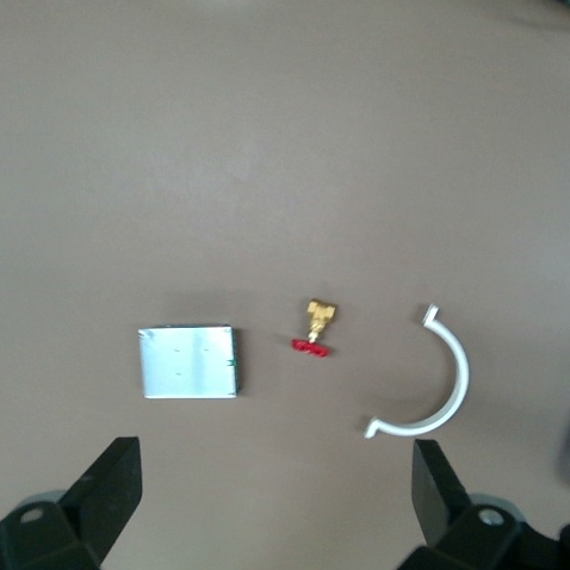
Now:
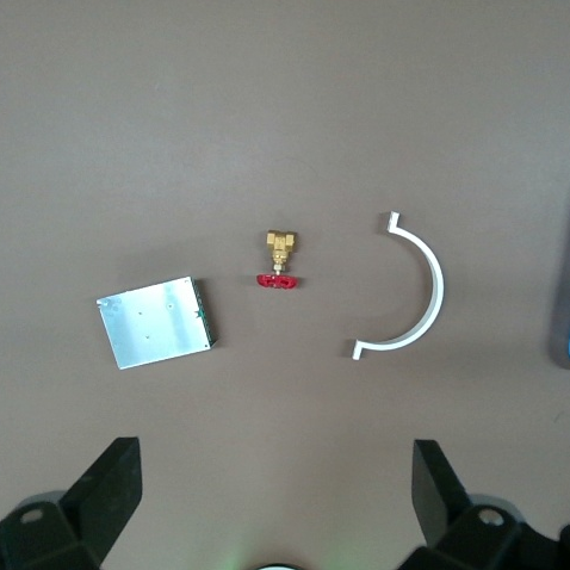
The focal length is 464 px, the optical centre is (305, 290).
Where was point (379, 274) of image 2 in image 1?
[408, 360]
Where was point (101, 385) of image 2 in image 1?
[125, 408]
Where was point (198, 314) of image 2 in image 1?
[231, 363]
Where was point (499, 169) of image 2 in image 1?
[540, 286]
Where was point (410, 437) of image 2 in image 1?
[407, 522]
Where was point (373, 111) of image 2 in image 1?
[432, 209]
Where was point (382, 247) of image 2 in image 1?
[415, 335]
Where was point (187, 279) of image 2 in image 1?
[228, 329]
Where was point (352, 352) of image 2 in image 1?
[366, 428]
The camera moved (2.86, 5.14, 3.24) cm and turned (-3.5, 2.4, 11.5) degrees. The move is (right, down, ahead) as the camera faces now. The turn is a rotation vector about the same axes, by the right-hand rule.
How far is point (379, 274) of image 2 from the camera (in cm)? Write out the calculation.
Match in image 1: (408, 360)
Lens distortion: small
Corrected for the turn = (408, 360) rotated by (3.5, -2.4, -11.5) degrees = (396, 311)
Disparity in y = 311 - 274 = 37 px
Pixels from centre = 311 - 290 = 21 px
Depth = (focal length * move down - pixels from centre * move ahead) / disparity = (464 * 5.14 - 21 * 3.24) / 37 = (2384.96 - 68.04) / 37 = 2316.92 / 37 = 62.6 cm
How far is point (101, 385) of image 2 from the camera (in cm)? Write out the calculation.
Match in image 1: (125, 408)
Lens distortion: small
Corrected for the turn = (125, 408) rotated by (3.5, -2.4, -11.5) degrees = (130, 415)
Disparity in y = 415 - 385 = 30 px
Pixels from centre = 415 - 290 = 125 px
Depth = (focal length * move down - pixels from centre * move ahead) / disparity = (464 * 5.14 - 125 * 3.24) / 30 = (2384.96 - 405) / 30 = 1979.96 / 30 = 66.0 cm
